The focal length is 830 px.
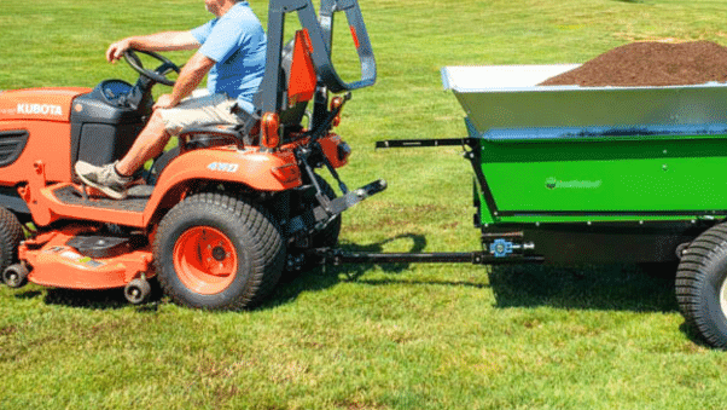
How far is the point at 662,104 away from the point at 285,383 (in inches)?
91.3

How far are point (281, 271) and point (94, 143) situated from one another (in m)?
1.35

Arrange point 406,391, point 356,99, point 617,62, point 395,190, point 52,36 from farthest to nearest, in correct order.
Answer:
point 52,36, point 356,99, point 395,190, point 617,62, point 406,391

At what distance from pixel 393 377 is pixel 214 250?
147 cm

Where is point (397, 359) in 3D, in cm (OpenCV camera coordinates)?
(18, 78, 423)

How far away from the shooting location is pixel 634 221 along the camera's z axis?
4269 mm

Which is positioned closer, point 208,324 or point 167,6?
point 208,324

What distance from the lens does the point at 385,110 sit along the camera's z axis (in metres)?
11.7

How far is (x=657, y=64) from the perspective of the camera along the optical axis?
451 cm

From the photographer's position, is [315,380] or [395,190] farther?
[395,190]

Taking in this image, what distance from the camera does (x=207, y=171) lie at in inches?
184

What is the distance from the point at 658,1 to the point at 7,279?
3004 centimetres

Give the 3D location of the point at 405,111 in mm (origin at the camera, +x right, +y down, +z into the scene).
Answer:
(595, -1314, 11689)

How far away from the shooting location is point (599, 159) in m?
4.25

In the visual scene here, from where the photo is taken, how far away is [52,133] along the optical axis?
16.8 feet

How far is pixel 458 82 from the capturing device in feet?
15.2

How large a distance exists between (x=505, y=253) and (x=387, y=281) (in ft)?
3.92

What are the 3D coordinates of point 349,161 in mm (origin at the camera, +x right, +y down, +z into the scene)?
(-140, -469, 8989)

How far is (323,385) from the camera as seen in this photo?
3.97 m

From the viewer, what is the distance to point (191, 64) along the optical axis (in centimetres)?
461

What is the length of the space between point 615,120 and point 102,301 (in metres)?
3.14

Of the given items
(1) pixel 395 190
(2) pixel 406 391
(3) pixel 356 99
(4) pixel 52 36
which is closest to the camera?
(2) pixel 406 391

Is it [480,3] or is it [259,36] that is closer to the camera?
[259,36]
